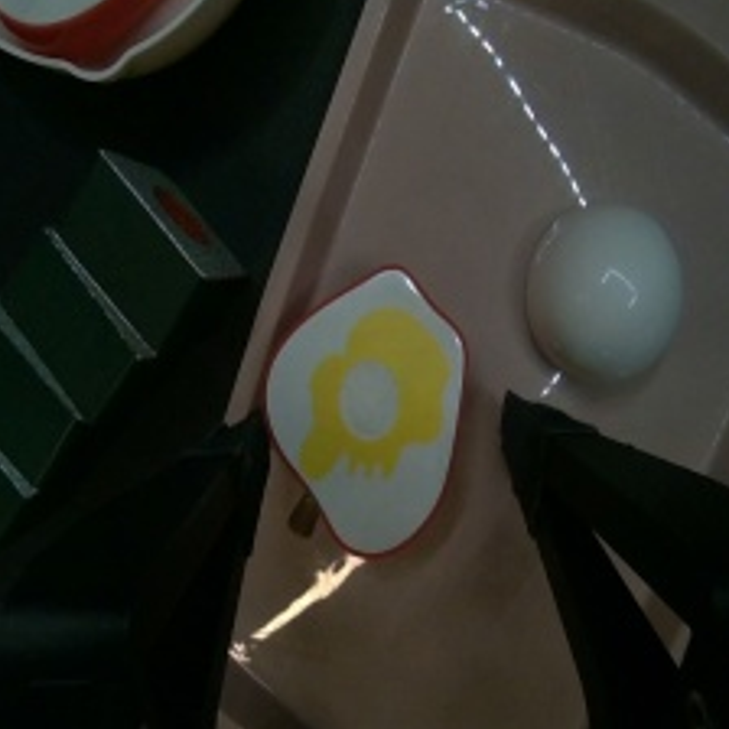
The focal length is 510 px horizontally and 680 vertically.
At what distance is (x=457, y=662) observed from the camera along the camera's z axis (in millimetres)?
162

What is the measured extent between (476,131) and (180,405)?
0.116 m

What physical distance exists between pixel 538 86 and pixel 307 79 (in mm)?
72

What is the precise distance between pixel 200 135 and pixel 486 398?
11.3 cm

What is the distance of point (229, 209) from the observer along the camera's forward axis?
0.167 m

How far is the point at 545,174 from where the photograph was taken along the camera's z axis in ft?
0.501

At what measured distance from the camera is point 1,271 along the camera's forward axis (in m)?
0.178

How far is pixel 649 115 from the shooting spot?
150 mm

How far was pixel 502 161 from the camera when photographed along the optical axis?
6.06 inches

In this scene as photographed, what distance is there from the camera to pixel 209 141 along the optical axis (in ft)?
0.551

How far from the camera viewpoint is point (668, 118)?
0.149m

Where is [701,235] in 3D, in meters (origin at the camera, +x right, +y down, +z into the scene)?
(0.099, -0.028, 0.149)

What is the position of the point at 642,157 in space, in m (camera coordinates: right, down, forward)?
(0.082, -0.046, 0.150)

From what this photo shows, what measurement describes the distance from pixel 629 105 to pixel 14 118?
0.202 meters
